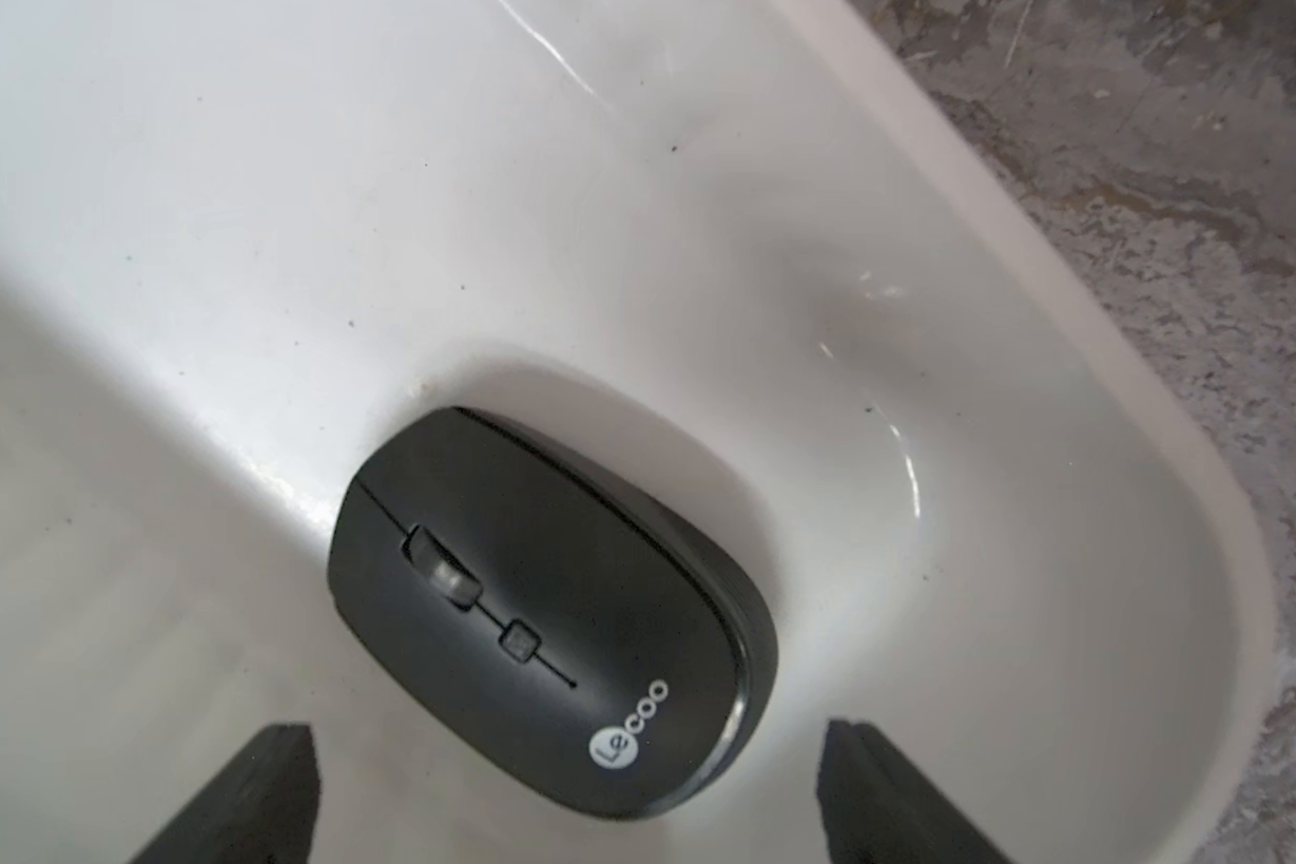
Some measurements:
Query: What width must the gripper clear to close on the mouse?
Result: 59 mm.
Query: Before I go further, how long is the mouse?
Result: 92 mm.
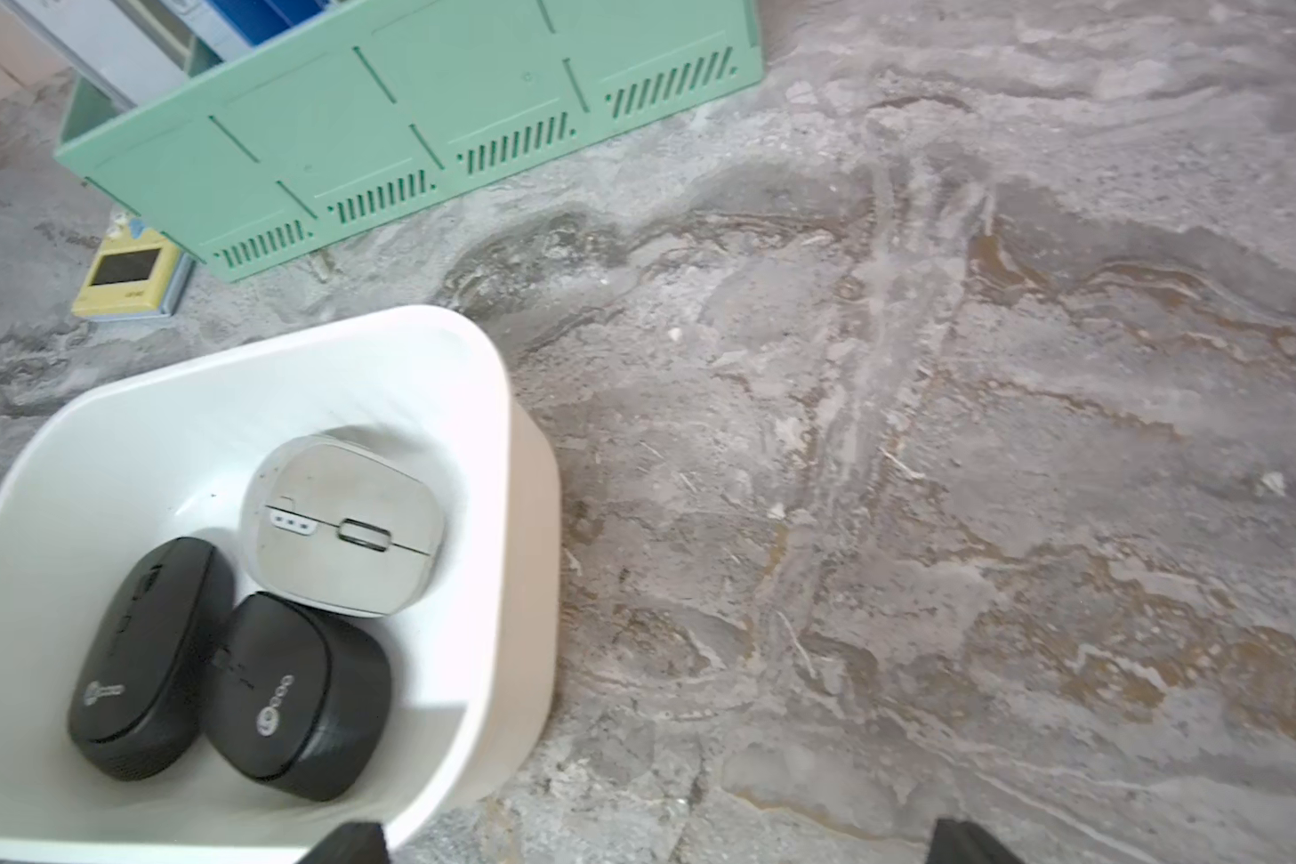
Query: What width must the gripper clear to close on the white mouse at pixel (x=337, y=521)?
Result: 83 mm.
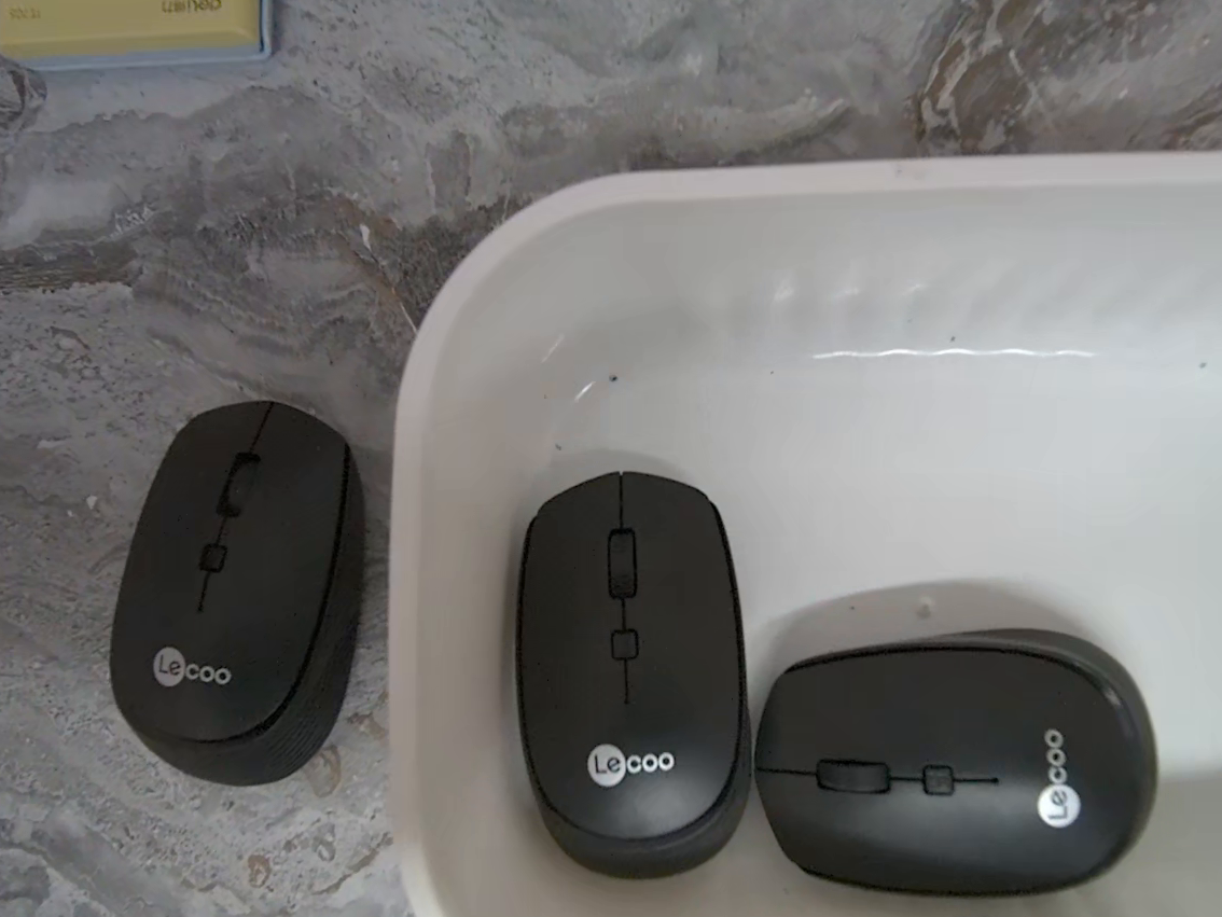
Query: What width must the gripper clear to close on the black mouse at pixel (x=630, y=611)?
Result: 54 mm.
